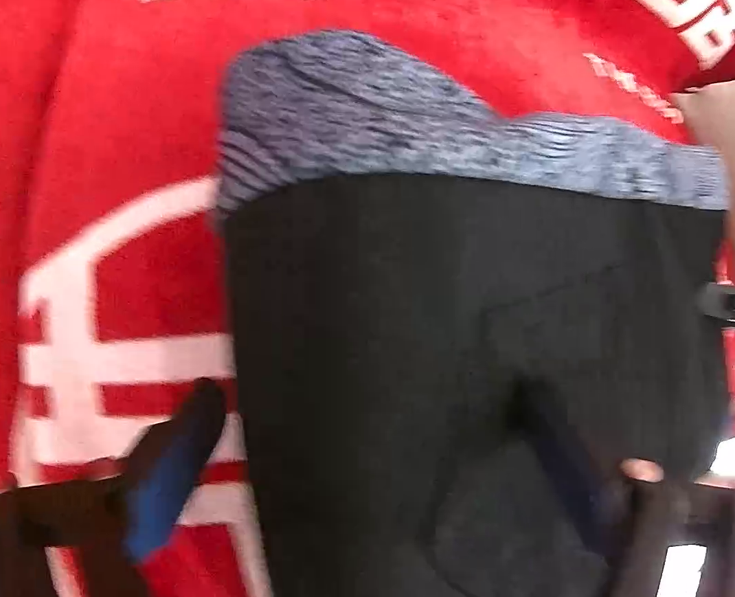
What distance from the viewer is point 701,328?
0.542 feet

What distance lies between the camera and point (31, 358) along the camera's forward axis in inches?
5.08

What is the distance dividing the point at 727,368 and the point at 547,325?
0.167 meters

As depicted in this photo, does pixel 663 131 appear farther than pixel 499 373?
Yes

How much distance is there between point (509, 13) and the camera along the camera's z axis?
0.256 metres

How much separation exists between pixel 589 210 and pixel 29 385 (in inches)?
8.76

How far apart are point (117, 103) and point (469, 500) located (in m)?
0.206

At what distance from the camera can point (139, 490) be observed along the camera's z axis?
0.068 metres

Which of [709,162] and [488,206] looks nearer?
[488,206]

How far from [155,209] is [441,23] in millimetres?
203

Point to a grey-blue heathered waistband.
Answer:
(369, 120)

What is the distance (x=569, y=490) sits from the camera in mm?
79

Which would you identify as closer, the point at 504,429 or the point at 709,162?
the point at 504,429

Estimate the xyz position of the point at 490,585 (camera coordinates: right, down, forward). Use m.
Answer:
(0.038, 0.091, 0.108)

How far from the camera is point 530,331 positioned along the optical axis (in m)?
0.121

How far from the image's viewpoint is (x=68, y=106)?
0.147 metres

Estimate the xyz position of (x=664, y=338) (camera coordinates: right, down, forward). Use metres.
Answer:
(0.124, 0.019, 0.146)

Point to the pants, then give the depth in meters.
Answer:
(438,334), 0.107 meters

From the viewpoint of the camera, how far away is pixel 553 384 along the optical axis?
11.7cm
